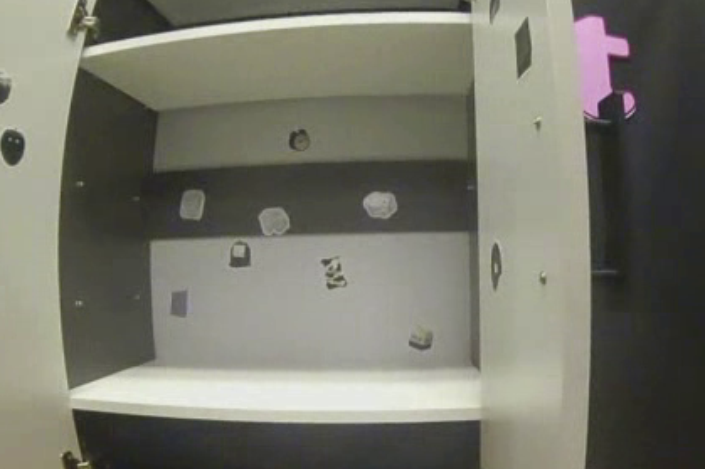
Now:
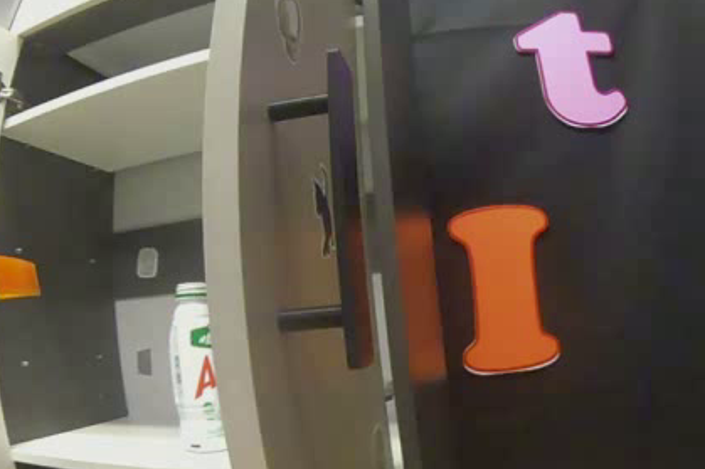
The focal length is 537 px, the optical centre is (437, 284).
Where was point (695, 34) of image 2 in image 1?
[701, 49]
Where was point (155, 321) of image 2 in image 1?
[194, 263]
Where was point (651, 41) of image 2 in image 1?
[663, 50]
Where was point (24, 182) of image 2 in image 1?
[90, 114]
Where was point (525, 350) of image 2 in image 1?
hidden
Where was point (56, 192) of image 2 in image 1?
[111, 127]
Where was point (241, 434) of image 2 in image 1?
[565, 352]
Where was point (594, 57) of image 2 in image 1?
[613, 60]
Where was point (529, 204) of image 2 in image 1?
hidden
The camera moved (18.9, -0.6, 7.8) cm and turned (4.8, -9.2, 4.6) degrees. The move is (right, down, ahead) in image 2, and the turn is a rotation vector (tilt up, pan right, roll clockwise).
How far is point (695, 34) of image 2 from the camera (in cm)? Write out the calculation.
In image 1: (701, 49)
Lens distortion: too large to triangulate
Depth by eye ≈ 83.8 cm
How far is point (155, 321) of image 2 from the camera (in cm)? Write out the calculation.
In image 1: (194, 263)
Lens distortion: too large to triangulate
Depth by eye ≈ 75.9 cm
